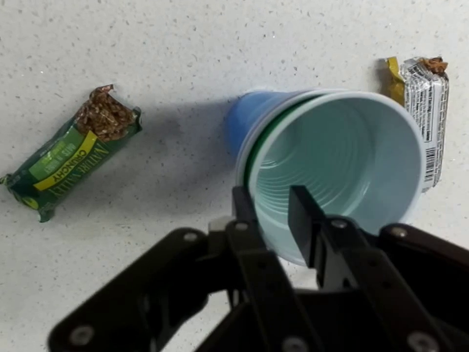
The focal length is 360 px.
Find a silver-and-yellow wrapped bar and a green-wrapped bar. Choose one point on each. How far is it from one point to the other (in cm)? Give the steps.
Silver-and-yellow wrapped bar: pixel (426, 115), depth ~ 28.8 cm
Green-wrapped bar: pixel (72, 159), depth ~ 27.4 cm
Gap across the image ~ 28.2 cm
Depth gap = 28.8 - 27.4 = 1.4 cm
Total distance = sqrt(gap across the image**2 + depth gap**2) = sqrt(28.2**2 + 1.4**2) = 28.2 cm
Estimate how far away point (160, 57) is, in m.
0.28
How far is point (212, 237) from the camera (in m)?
0.13
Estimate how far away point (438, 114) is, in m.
0.29
